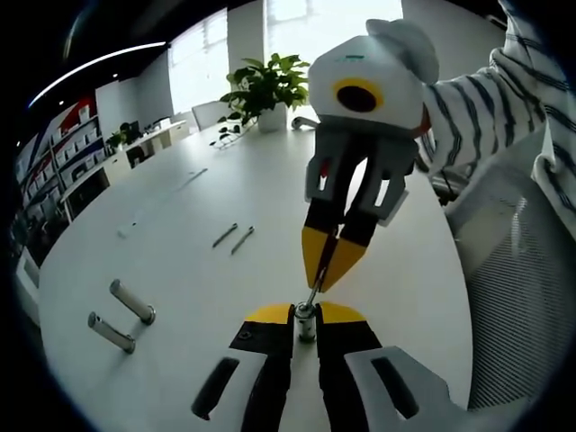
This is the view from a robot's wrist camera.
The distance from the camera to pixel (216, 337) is 14.8 cm.
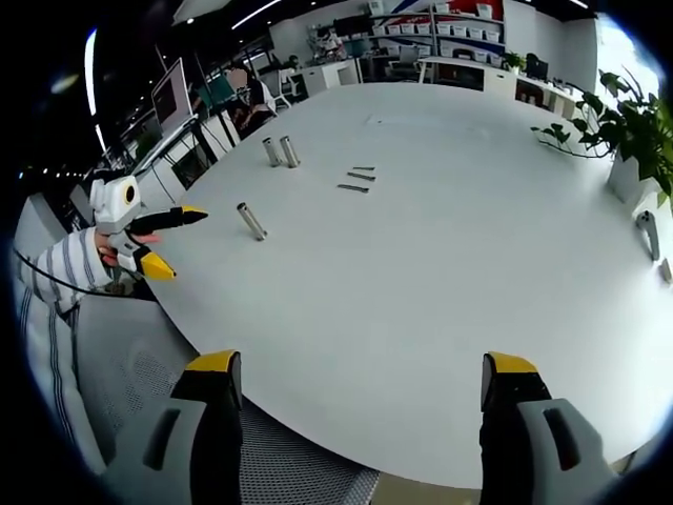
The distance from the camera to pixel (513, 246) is 21.8 cm.
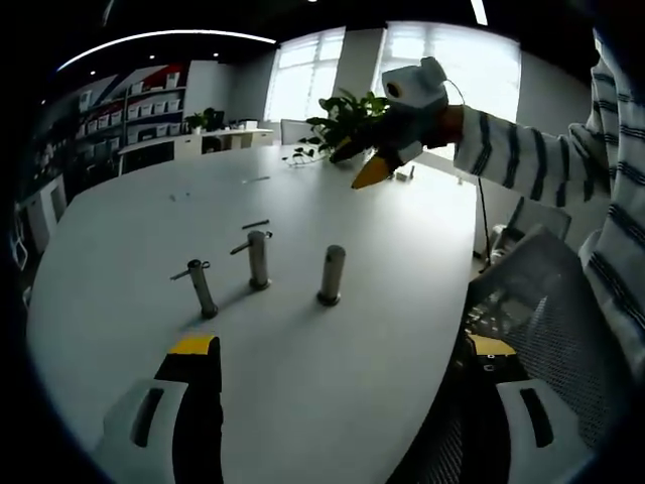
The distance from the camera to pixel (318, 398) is 13.9 cm.
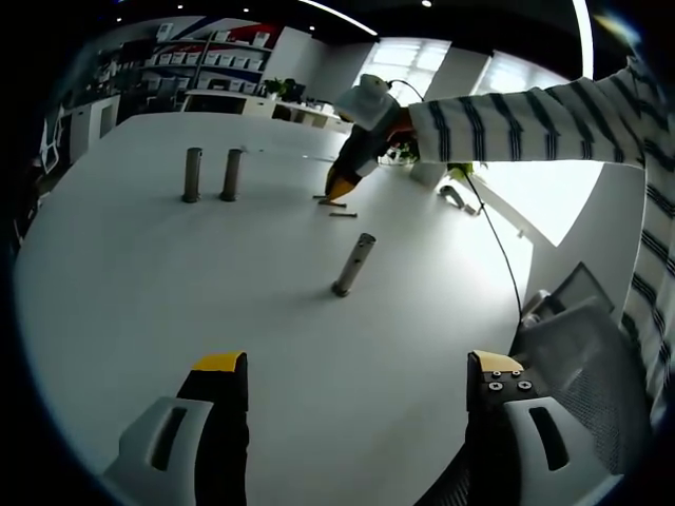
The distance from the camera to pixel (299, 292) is 19.1 cm.
